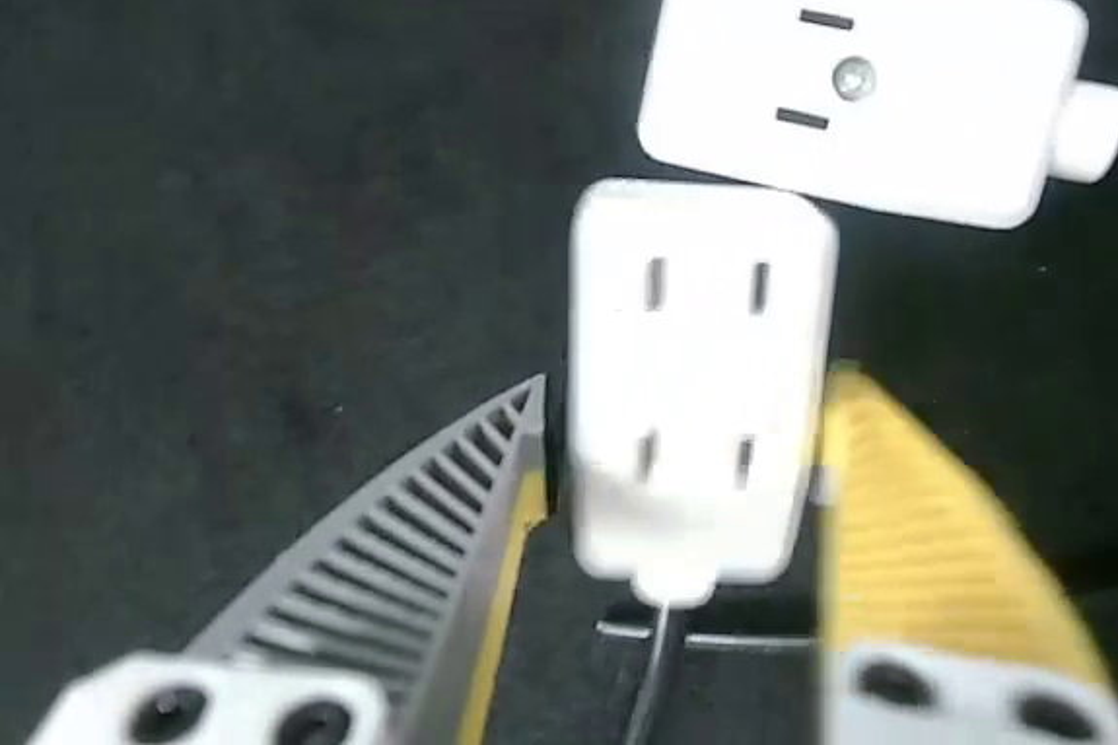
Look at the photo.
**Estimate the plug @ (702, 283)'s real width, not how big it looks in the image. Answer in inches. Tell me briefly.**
About 1.2 inches.

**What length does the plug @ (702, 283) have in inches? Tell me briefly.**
Around 2.1 inches, longest side.

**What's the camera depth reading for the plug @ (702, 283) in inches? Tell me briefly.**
It's roughly 4.0 inches from the lens.

